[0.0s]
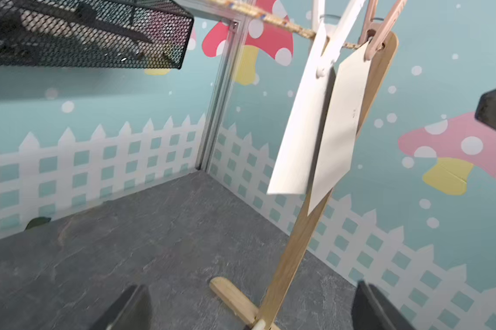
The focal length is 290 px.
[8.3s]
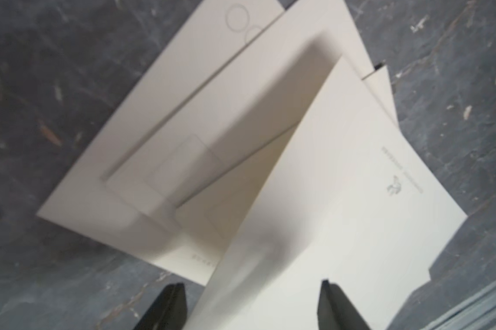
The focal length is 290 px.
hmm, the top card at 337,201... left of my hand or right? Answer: right
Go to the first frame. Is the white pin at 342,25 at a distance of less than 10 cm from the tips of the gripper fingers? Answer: no
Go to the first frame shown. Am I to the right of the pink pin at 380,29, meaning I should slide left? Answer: no
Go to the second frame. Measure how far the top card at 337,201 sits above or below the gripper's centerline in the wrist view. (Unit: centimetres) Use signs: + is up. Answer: +1.5
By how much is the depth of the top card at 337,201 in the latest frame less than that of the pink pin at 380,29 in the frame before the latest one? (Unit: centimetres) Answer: 14.9
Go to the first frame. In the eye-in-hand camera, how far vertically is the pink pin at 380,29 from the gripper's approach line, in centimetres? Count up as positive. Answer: +5.1
